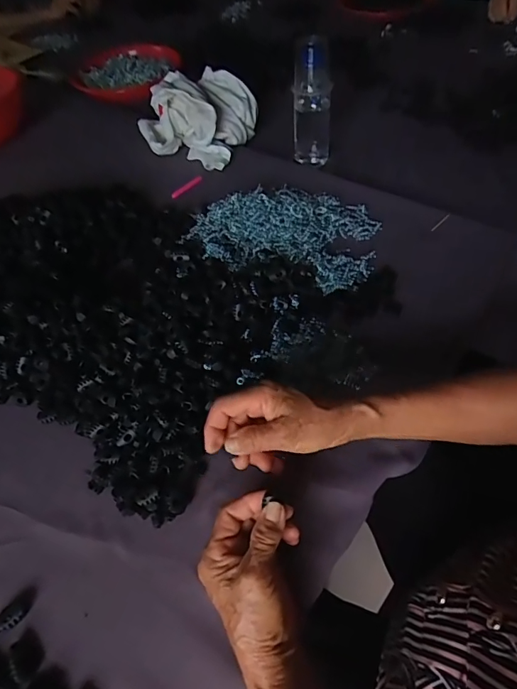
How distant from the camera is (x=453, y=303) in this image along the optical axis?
65.1 cm

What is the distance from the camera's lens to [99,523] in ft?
1.331

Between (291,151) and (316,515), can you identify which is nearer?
(316,515)

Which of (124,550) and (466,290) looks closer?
(124,550)

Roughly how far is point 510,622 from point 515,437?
0.544 feet

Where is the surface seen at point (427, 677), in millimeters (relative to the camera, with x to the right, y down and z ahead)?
(114, 225, 301)

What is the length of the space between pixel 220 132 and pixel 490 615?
76.5 cm

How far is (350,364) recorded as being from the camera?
1.615ft

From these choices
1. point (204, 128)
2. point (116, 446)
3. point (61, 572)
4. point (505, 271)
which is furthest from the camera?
point (204, 128)

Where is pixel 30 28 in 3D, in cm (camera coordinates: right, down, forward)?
(-66.2, -91.7, 129.0)

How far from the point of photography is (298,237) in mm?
616

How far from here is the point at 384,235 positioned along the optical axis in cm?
62.2

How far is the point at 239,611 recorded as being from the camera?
308 mm

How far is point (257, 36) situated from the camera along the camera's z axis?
1.273 m

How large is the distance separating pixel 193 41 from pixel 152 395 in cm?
113.8

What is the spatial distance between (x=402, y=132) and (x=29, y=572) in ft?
2.783

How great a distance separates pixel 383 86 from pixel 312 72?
1.460ft

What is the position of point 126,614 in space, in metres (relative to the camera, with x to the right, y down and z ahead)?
(-0.109, 0.221, 0.365)

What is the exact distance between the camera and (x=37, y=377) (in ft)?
1.620

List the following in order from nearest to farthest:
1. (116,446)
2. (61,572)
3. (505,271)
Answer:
(61,572) → (116,446) → (505,271)

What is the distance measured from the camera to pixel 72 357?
501 millimetres

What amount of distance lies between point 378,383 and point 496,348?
302 mm

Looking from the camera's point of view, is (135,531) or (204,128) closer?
(135,531)
